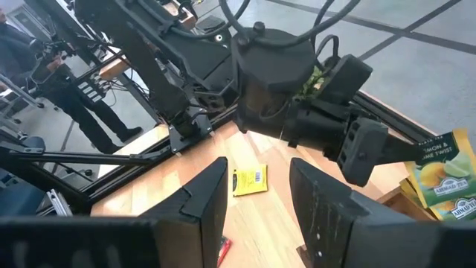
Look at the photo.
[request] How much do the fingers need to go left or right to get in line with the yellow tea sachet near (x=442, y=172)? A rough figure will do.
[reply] 9in right.
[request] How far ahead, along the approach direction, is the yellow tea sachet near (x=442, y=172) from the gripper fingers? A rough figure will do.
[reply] About 6in.
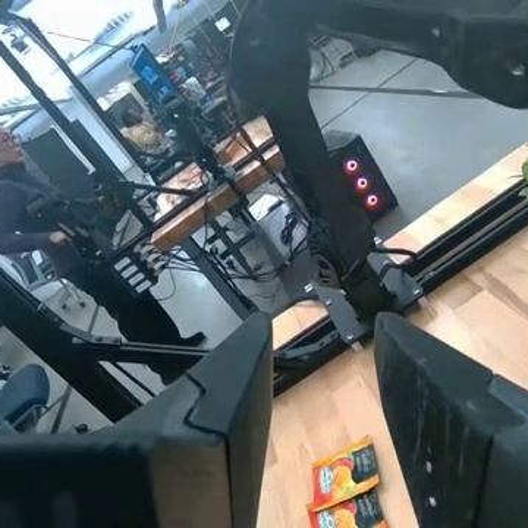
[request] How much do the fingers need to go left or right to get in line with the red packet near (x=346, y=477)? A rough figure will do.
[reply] 2in right.
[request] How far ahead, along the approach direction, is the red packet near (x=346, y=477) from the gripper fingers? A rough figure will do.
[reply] About 11in.
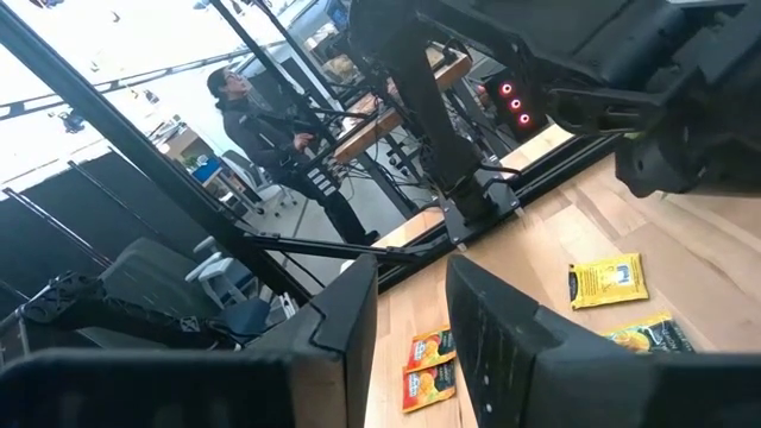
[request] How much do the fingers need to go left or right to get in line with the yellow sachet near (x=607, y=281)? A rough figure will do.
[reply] 9in right.
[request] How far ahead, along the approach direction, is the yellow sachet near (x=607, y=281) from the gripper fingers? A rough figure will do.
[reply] About 11in.
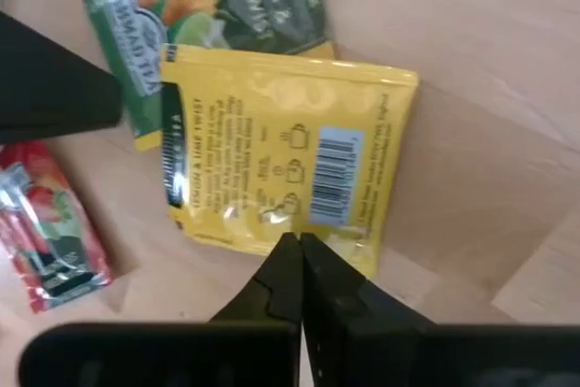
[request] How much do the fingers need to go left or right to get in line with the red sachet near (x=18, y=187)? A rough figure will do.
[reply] 5in left.
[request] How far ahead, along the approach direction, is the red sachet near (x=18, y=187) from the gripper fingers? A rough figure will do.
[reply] About 2in.
